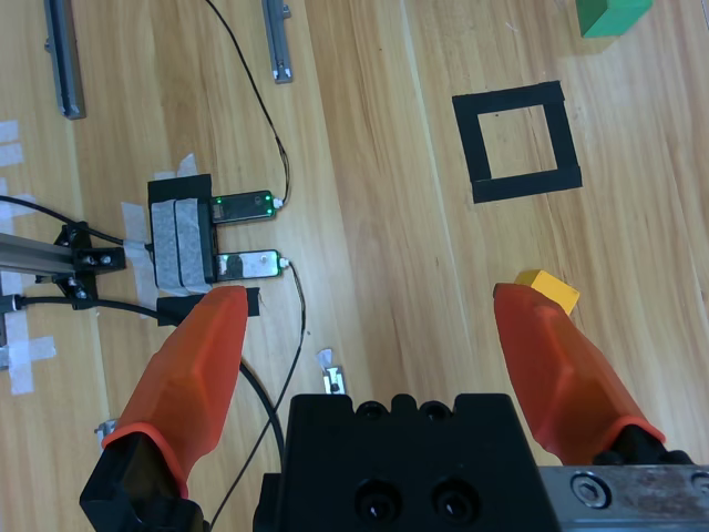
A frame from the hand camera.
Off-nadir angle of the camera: 6°
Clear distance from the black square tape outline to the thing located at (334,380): 0.189 meters
